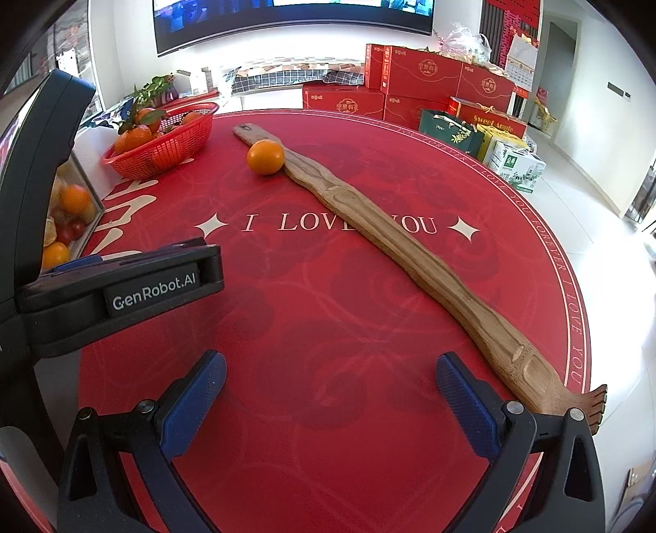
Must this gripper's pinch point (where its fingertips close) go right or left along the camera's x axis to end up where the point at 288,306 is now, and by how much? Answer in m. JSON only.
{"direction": "left", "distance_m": 0.025}

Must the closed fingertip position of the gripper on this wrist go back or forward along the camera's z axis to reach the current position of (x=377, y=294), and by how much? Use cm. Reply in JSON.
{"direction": "forward", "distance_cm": 2.2}

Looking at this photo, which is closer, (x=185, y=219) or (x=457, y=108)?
(x=185, y=219)

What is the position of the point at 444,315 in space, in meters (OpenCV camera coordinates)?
(0.070, 0.021, 0.143)

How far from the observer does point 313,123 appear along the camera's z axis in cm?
31.9

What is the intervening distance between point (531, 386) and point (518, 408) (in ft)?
0.24

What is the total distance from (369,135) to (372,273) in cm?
23.2

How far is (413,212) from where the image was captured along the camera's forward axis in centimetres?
19.8

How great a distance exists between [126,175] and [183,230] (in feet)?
0.48

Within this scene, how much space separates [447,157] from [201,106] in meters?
0.36

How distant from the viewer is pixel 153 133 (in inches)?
9.00

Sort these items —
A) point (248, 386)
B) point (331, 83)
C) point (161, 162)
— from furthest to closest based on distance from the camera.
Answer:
point (331, 83)
point (161, 162)
point (248, 386)

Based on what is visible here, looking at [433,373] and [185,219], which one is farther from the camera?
[185,219]

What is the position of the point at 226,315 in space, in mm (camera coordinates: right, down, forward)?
(-61, 21, 138)

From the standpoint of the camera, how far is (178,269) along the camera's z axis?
0.09 m

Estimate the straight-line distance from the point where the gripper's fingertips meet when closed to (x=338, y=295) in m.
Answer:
0.03

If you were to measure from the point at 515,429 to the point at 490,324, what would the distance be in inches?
3.49

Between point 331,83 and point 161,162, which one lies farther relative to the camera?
point 331,83

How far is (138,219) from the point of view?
0.642 ft

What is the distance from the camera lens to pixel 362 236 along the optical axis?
17.9cm

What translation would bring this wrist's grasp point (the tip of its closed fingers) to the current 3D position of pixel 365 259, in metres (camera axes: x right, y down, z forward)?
(0.022, -0.050, 0.038)

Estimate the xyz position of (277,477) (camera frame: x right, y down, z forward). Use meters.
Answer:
(-0.025, 0.092, 0.090)

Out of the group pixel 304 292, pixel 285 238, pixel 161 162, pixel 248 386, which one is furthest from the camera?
pixel 161 162

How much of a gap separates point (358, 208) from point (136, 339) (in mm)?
185

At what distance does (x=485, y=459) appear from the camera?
9.1 cm

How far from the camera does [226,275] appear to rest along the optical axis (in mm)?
156

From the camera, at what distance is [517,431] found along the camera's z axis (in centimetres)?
5.1
